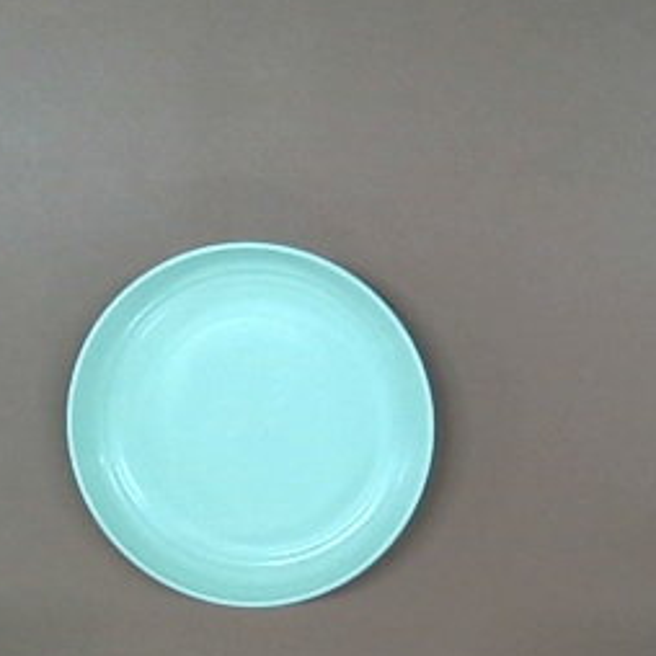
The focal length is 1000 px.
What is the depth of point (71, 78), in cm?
54.1
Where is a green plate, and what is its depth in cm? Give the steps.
Location: (249, 396)
Endpoints: (68, 424), (432, 424)
Size in pixels = 432 - 68 = 364 px
Physical size ≈ 19.8 cm
Distance from the camera = focal length · physical size / size in pixels = 1000 · 19.8 / 364 = 54.4 cm
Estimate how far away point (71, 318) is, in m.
0.559
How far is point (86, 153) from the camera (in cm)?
54.7
